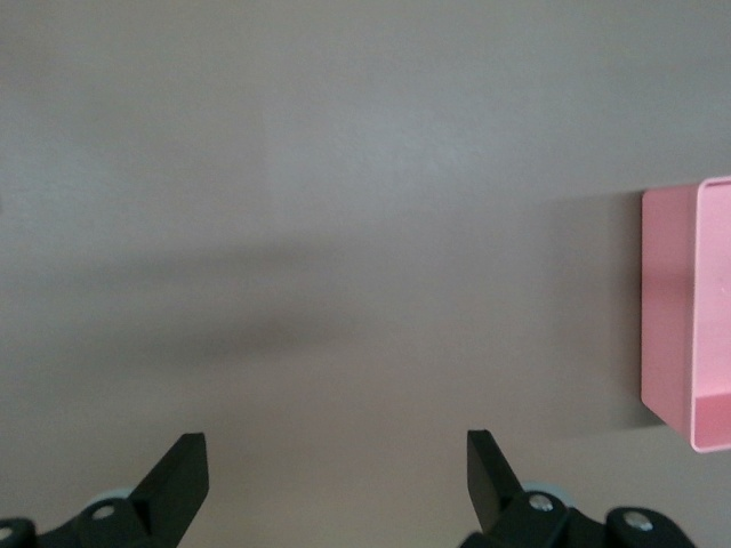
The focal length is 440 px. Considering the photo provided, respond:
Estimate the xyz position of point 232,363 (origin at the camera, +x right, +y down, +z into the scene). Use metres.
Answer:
(-0.174, 0.112, 0.564)

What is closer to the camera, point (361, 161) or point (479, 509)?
point (479, 509)

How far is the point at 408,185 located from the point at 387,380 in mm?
253

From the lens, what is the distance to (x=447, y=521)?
62.6 cm

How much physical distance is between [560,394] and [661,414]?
0.12 meters

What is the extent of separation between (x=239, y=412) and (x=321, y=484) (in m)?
0.15

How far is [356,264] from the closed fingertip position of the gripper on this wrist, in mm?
397

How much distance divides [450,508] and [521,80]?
578mm

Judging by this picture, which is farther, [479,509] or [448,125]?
[448,125]

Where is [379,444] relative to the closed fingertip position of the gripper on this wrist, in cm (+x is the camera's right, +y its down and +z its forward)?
(2.6, 16.9, 43.4)

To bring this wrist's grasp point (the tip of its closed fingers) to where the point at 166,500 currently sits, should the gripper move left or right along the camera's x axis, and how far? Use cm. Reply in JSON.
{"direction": "left", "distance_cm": 4.4}

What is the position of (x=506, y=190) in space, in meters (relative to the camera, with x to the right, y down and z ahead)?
(0.173, -0.107, 0.551)

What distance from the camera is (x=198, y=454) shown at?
0.14 meters

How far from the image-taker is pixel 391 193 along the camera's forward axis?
54.2cm

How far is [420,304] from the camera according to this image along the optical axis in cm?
56.9

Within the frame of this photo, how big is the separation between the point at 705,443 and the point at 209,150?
0.68 metres

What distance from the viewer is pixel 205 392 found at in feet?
1.86

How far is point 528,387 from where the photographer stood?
23.62 inches

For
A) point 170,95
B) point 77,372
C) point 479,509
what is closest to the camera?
point 479,509

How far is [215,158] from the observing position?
0.52 meters

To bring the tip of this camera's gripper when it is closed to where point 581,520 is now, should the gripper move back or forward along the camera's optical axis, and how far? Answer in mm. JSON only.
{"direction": "back", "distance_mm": 59}

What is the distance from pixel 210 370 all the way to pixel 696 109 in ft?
2.29

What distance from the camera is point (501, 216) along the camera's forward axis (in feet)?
1.83

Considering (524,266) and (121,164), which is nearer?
(121,164)

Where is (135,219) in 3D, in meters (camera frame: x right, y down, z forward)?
(-0.278, -0.067, 0.525)

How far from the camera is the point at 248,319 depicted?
0.56 meters

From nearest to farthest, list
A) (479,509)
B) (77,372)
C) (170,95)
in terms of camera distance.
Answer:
(479,509) < (170,95) < (77,372)
